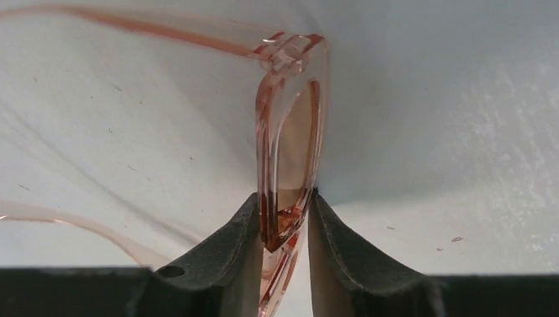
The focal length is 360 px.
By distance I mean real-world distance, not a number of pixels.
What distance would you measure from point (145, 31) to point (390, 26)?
0.283ft

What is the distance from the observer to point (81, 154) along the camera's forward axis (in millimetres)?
191

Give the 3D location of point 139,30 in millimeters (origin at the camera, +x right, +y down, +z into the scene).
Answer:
(-51, -47, 134)

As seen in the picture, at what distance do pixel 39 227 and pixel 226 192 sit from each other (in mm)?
173

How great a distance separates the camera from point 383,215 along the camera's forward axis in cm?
14.2

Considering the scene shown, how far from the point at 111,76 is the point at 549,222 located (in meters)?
0.173

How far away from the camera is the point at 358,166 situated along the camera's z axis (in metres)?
0.133

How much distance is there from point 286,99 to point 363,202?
2.01 inches

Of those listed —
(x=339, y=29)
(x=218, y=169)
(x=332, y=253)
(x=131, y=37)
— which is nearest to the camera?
(x=332, y=253)

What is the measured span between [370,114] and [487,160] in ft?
0.132

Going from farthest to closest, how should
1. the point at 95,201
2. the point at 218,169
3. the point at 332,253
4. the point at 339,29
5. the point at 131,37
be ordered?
the point at 95,201 > the point at 218,169 > the point at 131,37 > the point at 339,29 > the point at 332,253

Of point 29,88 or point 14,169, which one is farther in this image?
point 14,169

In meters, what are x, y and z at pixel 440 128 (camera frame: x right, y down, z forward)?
(0.051, -0.010, 0.114)

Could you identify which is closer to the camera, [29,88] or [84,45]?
[84,45]

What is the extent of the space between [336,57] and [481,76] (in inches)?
1.65

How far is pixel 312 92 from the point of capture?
0.122 metres

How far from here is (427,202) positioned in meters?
0.131

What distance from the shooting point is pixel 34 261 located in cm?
29.8

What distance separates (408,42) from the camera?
103 millimetres

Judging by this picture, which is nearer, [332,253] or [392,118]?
[332,253]

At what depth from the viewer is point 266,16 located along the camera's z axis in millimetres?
114

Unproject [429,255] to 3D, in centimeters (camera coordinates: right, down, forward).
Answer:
(6.1, 4.0, 14.5)

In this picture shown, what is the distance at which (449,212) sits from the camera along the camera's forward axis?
0.428ft
